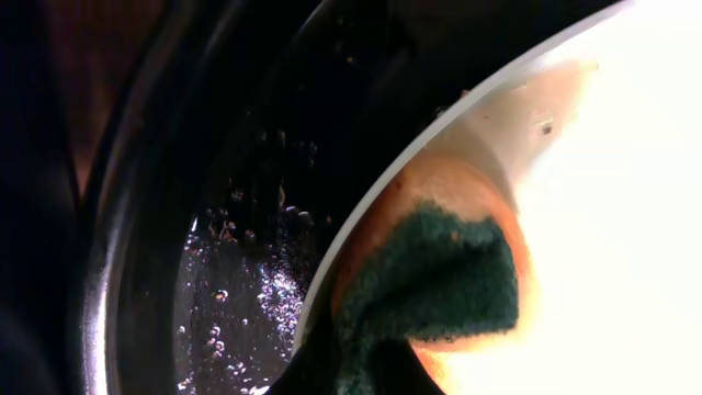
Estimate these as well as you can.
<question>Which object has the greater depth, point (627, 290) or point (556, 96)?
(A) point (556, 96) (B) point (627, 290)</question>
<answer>(B) point (627, 290)</answer>
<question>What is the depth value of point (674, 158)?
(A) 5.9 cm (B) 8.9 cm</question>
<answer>(B) 8.9 cm</answer>
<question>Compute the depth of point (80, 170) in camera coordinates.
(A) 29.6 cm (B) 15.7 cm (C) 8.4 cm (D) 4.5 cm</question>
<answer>(C) 8.4 cm</answer>
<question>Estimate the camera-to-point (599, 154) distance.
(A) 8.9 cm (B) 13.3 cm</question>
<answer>(A) 8.9 cm</answer>
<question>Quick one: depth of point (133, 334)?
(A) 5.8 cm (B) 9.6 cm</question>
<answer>(B) 9.6 cm</answer>
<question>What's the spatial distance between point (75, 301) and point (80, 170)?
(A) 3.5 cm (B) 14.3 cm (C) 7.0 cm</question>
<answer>(A) 3.5 cm</answer>
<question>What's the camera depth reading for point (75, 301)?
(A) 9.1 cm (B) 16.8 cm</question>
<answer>(A) 9.1 cm</answer>
